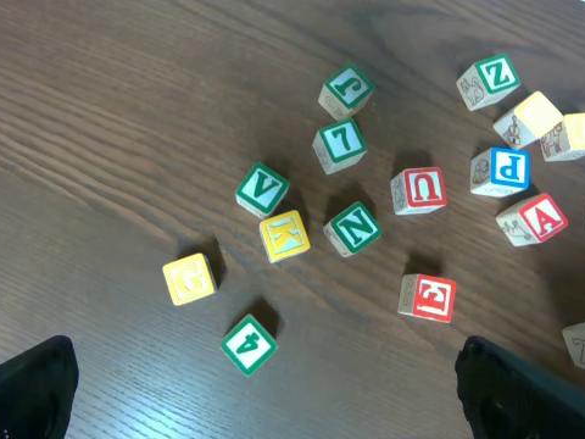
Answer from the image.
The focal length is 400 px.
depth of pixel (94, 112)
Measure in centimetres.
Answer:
about 32.1 cm
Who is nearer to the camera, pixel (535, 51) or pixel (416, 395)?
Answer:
pixel (416, 395)
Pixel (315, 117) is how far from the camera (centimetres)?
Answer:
about 33.9 cm
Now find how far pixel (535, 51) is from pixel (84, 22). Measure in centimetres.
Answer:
about 40.5 cm
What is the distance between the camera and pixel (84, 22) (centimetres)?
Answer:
about 33.5 cm
